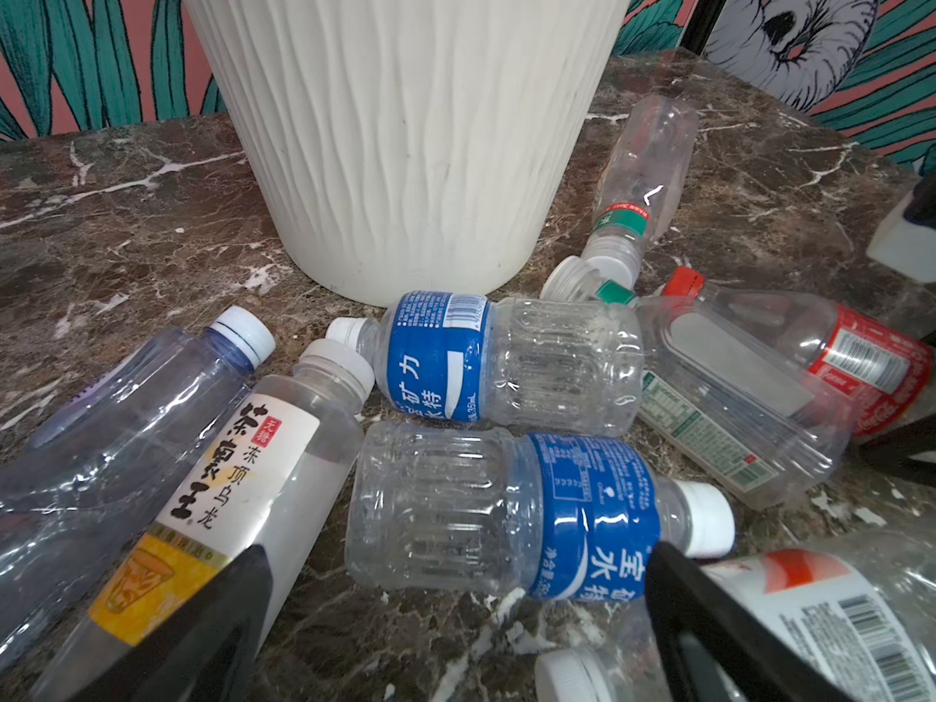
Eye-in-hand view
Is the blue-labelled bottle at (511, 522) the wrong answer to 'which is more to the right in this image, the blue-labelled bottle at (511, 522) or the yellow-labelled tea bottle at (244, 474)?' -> No.
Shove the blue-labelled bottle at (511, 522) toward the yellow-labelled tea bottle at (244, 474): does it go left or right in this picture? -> Left.
